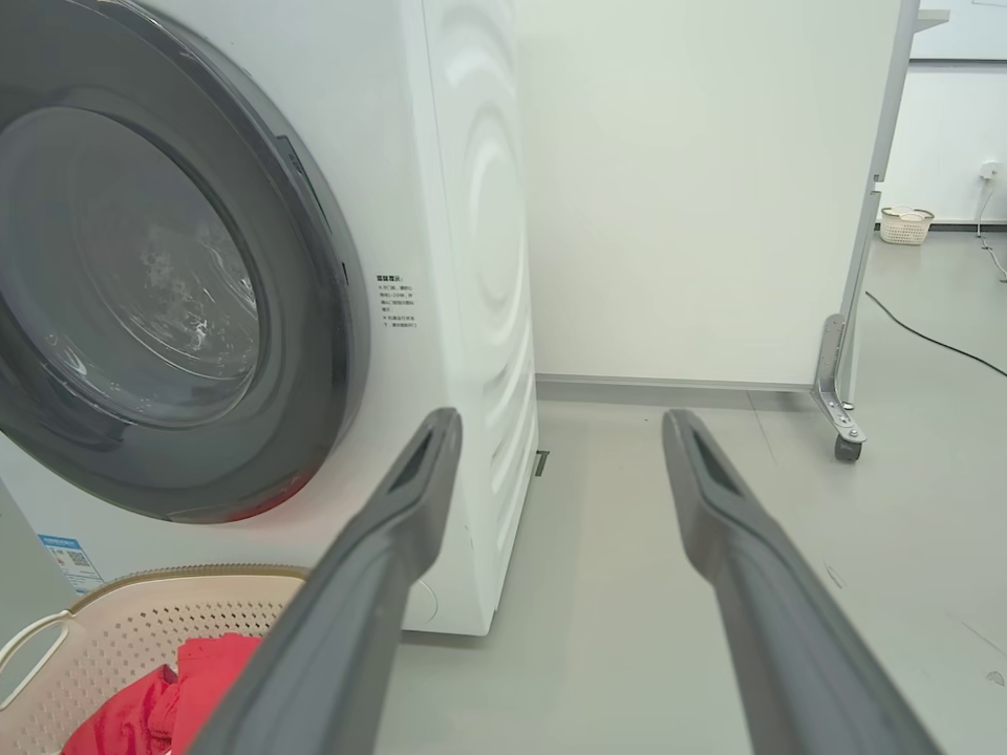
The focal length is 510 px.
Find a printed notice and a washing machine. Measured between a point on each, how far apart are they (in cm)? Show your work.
Printed notice: at (394, 289), depth: about 40.3 cm
Washing machine: at (198, 181), depth: about 36.9 cm
Difference across the image: about 15.3 cm
Depth difference = 40.3 - 36.9 = 3.4 cm
Straight-line distance = sqrt(difference across the image^2 + depth difference^2) = sqrt(15.3^2 + 3.4^2) = 15.7 cm
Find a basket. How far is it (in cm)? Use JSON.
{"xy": [156, 609], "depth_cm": 55.1}
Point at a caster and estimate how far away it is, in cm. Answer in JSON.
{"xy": [847, 449], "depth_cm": 84.3}
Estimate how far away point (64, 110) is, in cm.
37.7
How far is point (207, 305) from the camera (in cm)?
46.7
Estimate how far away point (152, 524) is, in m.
0.570
